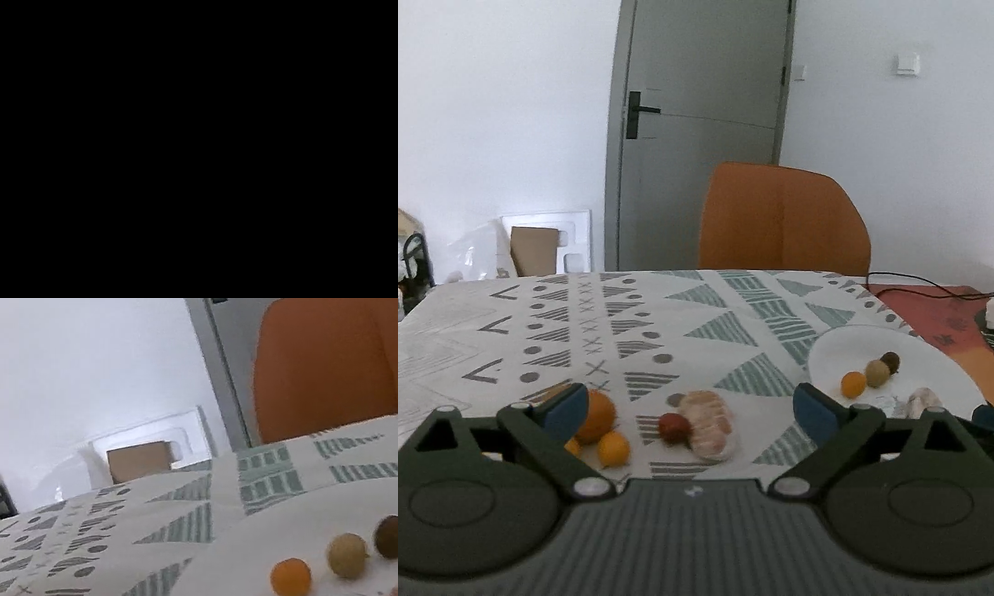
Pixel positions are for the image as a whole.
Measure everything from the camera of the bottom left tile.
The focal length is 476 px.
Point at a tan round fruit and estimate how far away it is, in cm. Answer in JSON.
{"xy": [348, 555], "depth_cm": 27.2}
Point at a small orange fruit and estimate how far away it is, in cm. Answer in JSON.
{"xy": [290, 578], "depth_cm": 27.1}
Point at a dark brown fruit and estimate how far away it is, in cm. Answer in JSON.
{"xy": [393, 536], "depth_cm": 27.7}
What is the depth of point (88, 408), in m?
1.760
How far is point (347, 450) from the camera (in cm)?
46.7
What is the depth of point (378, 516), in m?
0.300
